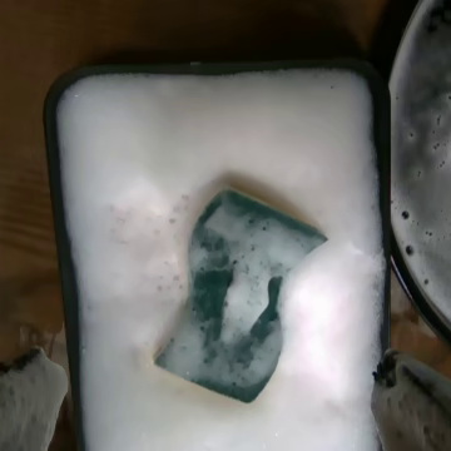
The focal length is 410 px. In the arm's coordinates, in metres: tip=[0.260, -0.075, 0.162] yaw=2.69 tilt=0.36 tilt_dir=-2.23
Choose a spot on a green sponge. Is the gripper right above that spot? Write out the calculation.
Green sponge: pixel (238, 291)
Spot straight below the gripper: (192, 260)
Gap right in the image ~ 0.027 m
Gap up in the image ~ -0.019 m
Image right, in the arm's axes = (cos(yaw), sin(yaw)) = (cos(2.69), sin(2.69)) = (-0.900, 0.436)
Image up, in the arm's axes = (-sin(yaw), cos(yaw)) = (-0.436, -0.900)
Move = gap right * image right + gap up * image up = 0.027 * (-0.900, 0.436) + (-0.019) * (-0.436, -0.900) = (-0.016, 0.029) m
Goal = tip + move = (0.260, -0.075) + (-0.016, 0.029) = (0.244, -0.046) m
Length of the move = sqrt((-0.016)**2 + 0.029**2) = 0.033 m
Lined up (within 0.02 m)? 0.033 >= 0.02, so no
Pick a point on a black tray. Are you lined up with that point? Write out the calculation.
Black tray: pixel (223, 125)
Spot straight below the gripper: (192, 260)
Gap right in the image ~ 0.017 m
Gap up in the image ~ 0.077 m
Image right, in the arm's axes = (cos(yaw), sin(yaw)) = (cos(2.69), sin(2.69)) = (-0.900, 0.436)
Image up, in the arm's axes = (-sin(yaw), cos(yaw)) = (-0.436, -0.900)
Move = gap right * image right + gap up * image up = 0.017 * (-0.900, 0.436) + 0.077 * (-0.436, -0.900) = (-0.049, -0.062) m
Goal = tip + move = (0.260, -0.075) + (-0.049, -0.062) = (0.211, -0.137) m
Length of the move = sqrt((-0.049)**2 + (-0.062)**2) = 0.079 m
Lined up (within 0.02 m)? 0.079 >= 0.02, so no
